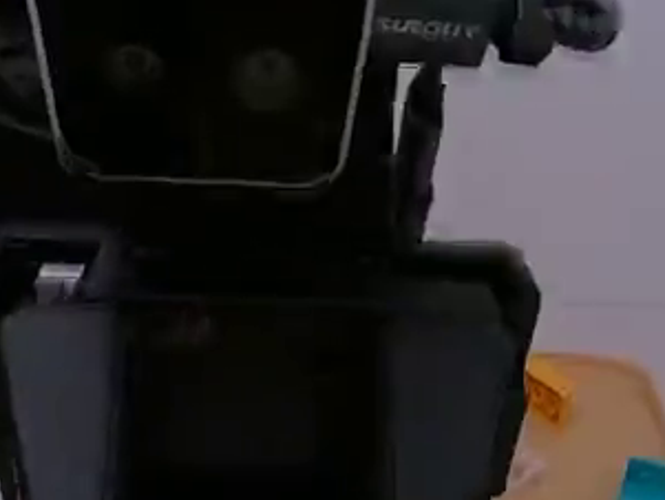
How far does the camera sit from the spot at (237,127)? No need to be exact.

5 inches

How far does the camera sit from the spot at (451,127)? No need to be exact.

31 inches

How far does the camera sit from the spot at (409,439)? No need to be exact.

5 inches

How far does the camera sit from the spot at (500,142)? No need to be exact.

31 inches

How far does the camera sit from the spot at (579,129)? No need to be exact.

30 inches

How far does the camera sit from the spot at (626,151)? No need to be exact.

31 inches

